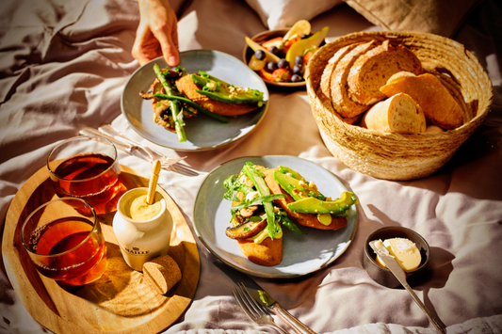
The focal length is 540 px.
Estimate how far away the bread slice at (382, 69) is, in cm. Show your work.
Opposite edges: (349, 95), (412, 52)
Physical size ≈ 11.6 cm
Size in the image = √((412 − 349)² + (95 − 52)²) = 76 px
Depth = focal length × physical size ÷ size in the image = 540 × 11.6 ÷ 76 = 82.4 cm
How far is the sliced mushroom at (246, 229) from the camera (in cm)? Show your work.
Opposite edges: (226, 235), (266, 222)
Physical size ≈ 5.4 cm
Size in the image = √((266 − 226)² + (235 − 222)²) = 42 px
Depth = focal length × physical size ÷ size in the image = 540 × 5.4 ÷ 42 = 69.4 cm
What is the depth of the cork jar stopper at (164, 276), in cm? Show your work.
Opposite edges: (148, 261), (165, 293)
Physical size ≈ 4.3 cm
Size in the image = √((165 − 148)² + (293 − 261)²) = 36 px
Depth = focal length × physical size ÷ size in the image = 540 × 4.3 ÷ 36 = 64.5 cm
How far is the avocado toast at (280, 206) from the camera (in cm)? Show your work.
Opposite edges: (223, 198), (355, 198)
Physical size ≈ 17.1 cm
Size in the image = 355 − 223 = 132 px
Depth = focal length × physical size ÷ size in the image = 540 × 17.1 ÷ 132 = 70.0 cm
